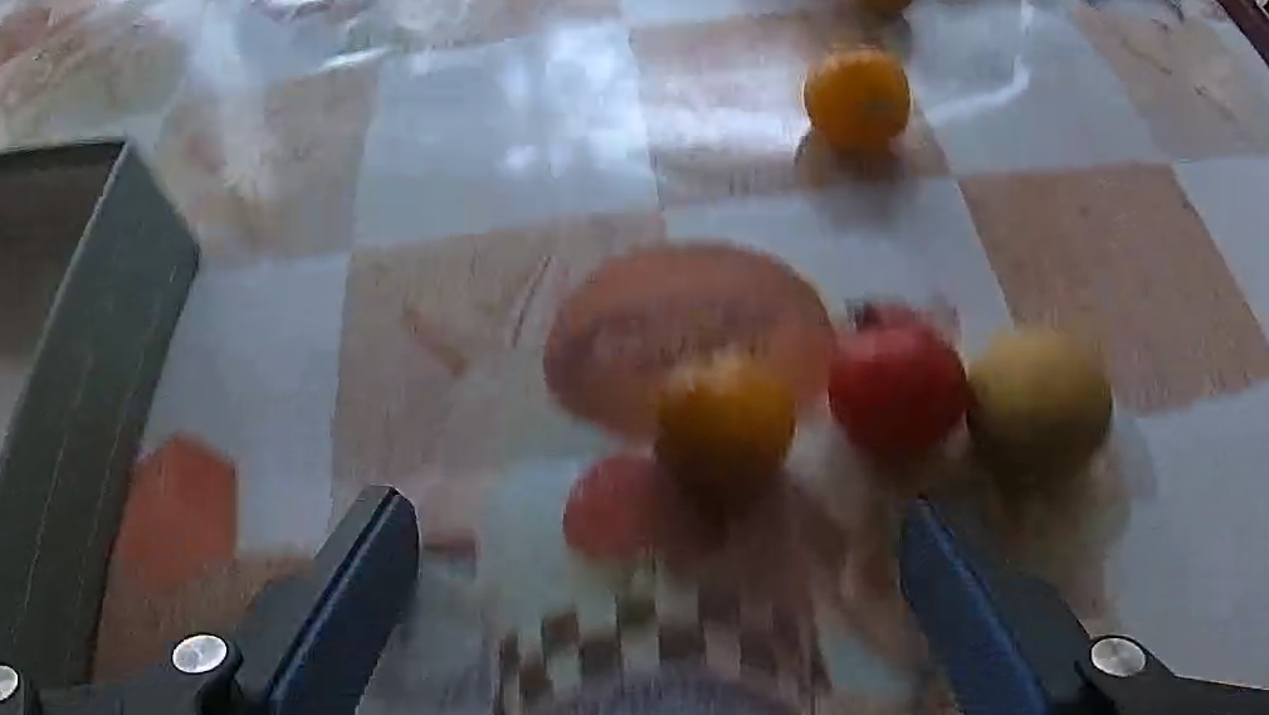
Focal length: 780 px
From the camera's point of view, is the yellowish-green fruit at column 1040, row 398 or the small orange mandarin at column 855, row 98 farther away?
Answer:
The small orange mandarin
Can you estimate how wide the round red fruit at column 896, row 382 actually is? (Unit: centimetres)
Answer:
About 2.2 cm
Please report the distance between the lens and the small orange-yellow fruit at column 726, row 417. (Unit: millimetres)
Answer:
About 113 mm
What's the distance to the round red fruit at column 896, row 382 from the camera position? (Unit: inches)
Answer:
About 4.6 in
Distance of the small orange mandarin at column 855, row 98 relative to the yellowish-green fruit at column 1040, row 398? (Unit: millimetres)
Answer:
About 72 mm
